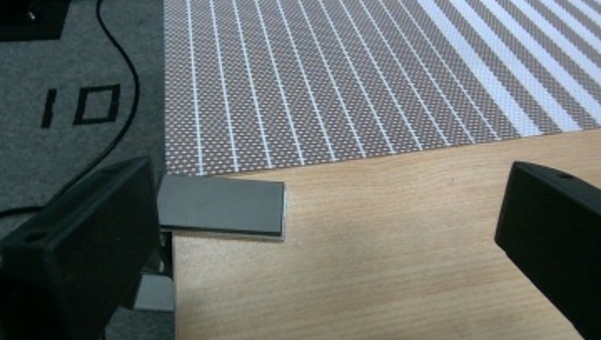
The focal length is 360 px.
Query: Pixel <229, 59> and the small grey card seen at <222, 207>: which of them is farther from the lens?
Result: Pixel <229, 59> sits farther back.
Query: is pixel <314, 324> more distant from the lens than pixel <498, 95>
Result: no
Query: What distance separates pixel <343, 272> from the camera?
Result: Close to 11.7 centimetres.
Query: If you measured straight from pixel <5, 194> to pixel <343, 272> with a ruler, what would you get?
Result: Straight line: 92.8 centimetres.
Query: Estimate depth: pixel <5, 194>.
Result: Depth: 77.0 centimetres.
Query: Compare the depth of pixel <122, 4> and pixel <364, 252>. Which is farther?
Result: Pixel <122, 4> sits farther back.
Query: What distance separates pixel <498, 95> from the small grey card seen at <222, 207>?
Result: Somewhere around 14.5 centimetres.
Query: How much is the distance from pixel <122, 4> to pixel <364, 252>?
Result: Roughly 141.6 centimetres in a straight line.
